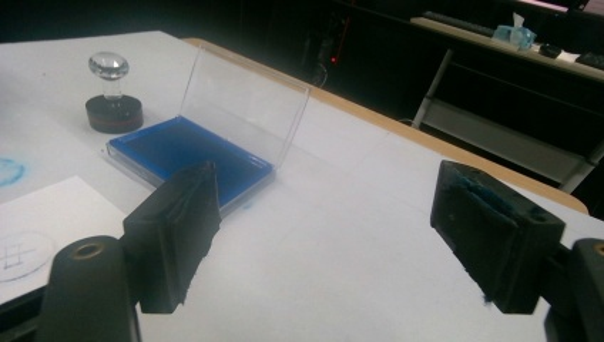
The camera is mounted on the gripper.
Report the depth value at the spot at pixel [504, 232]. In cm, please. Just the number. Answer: 7.0
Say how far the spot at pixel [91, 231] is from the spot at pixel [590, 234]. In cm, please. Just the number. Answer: 48.4
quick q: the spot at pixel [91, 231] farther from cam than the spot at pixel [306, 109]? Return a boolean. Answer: false
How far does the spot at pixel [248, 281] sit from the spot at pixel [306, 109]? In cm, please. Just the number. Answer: 30.8
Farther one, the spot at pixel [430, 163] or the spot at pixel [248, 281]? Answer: spot at pixel [430, 163]
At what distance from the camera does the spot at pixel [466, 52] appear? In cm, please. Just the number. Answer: 107.3
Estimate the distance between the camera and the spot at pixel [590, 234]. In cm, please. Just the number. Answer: 33.9
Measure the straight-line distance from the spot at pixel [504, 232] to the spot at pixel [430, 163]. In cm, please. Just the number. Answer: 35.8
